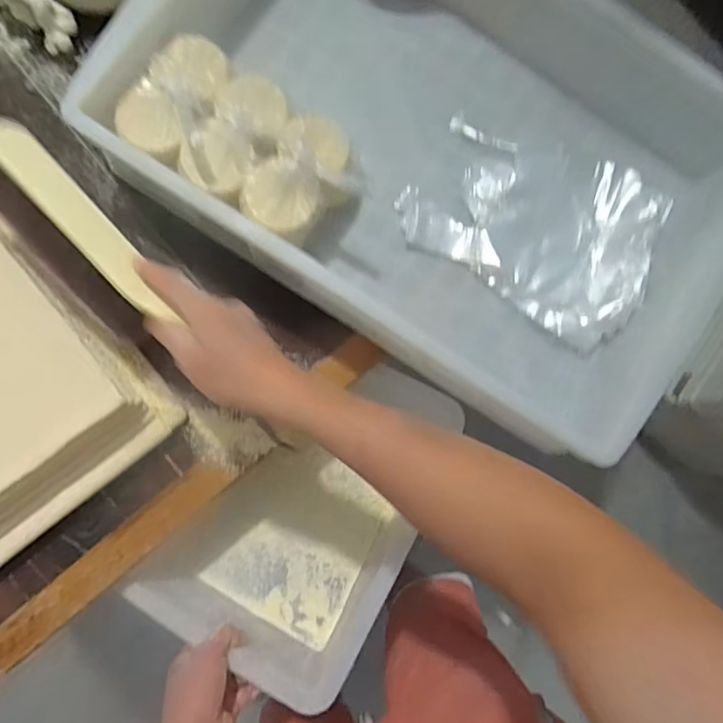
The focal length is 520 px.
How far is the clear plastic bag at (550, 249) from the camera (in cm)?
60.6
